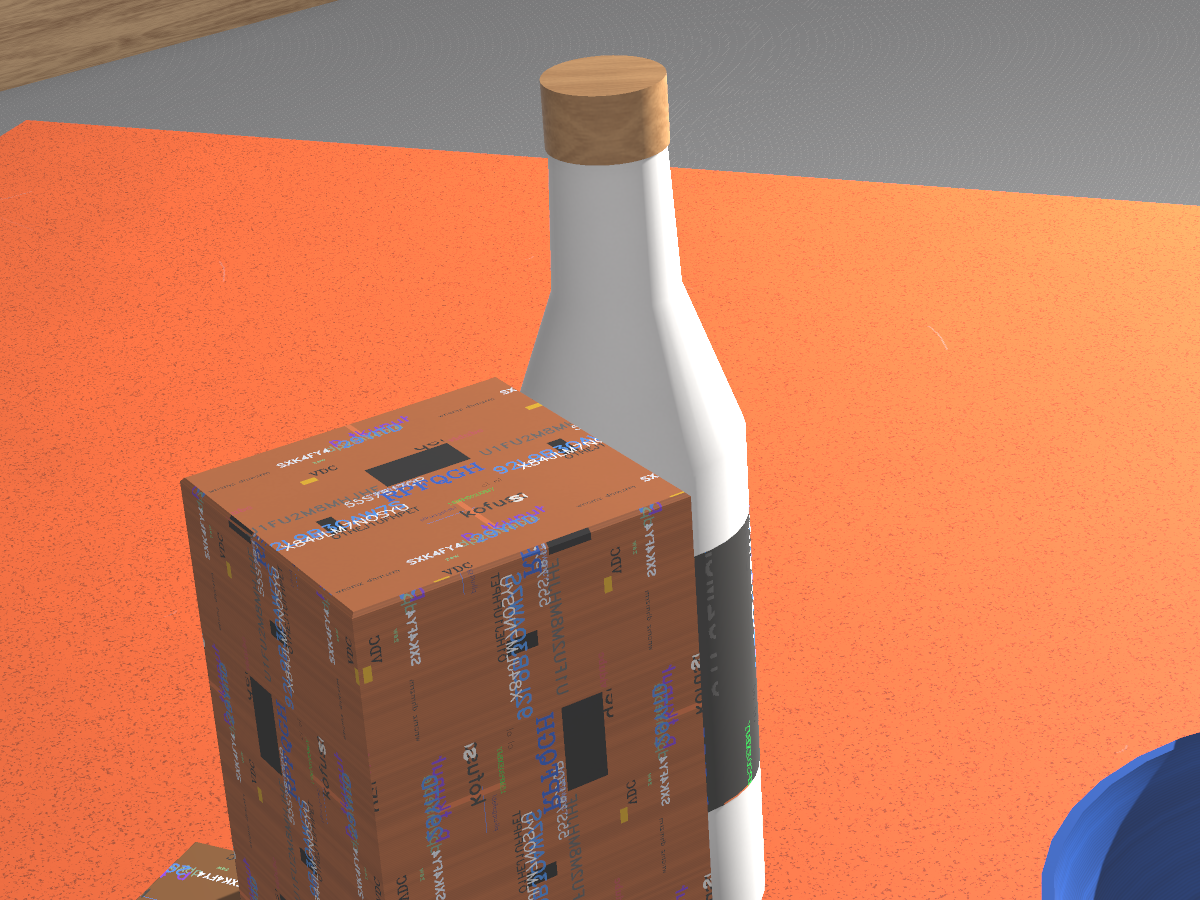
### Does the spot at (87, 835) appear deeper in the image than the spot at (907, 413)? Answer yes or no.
no

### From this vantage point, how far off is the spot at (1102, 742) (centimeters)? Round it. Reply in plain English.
80 cm, roughly.

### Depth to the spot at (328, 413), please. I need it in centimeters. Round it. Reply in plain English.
It's 103 cm away.

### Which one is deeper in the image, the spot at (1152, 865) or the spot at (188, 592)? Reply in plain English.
The spot at (188, 592) lies farther out.

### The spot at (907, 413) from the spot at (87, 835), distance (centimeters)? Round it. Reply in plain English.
36 cm

